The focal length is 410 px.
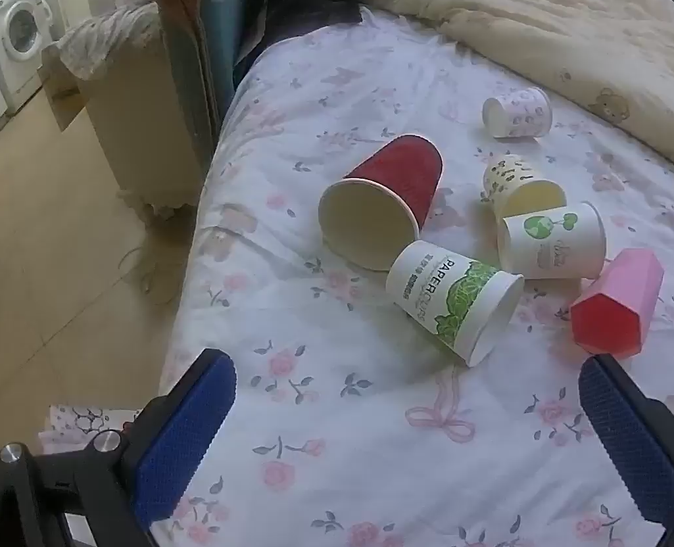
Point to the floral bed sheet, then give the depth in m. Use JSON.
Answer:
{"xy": [379, 474], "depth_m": 0.229}

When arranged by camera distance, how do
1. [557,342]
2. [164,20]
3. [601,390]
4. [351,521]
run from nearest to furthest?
[601,390] → [351,521] → [557,342] → [164,20]

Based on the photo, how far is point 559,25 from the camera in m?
0.540

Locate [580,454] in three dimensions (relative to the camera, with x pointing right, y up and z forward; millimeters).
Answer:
(162, -132, 224)

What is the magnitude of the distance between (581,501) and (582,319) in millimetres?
141

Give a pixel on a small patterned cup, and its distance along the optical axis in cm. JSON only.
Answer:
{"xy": [515, 114], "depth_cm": 41.9}

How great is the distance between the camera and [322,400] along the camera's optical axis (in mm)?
264

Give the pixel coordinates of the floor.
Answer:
[50,236]

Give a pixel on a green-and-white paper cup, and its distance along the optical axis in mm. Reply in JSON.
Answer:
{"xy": [452, 299], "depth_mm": 250}

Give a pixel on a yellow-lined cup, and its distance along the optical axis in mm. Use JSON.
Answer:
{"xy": [519, 184], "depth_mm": 310}

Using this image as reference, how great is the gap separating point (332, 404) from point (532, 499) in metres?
0.148

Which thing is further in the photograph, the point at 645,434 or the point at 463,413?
the point at 463,413

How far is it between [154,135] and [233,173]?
51.5 cm

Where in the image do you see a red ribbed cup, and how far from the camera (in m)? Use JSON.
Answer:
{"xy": [383, 212], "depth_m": 0.295}

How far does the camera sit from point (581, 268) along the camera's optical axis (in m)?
0.282

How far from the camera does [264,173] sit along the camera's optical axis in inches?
15.38

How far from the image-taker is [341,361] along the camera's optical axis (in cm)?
28.4

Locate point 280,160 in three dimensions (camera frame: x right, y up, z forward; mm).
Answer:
(-61, 116, 409)

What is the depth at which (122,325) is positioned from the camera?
2.852 ft

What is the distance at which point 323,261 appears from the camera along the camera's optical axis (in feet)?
1.124

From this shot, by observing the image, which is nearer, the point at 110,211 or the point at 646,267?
the point at 646,267

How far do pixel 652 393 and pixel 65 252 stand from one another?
132.9 cm

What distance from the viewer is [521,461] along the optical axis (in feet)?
0.750
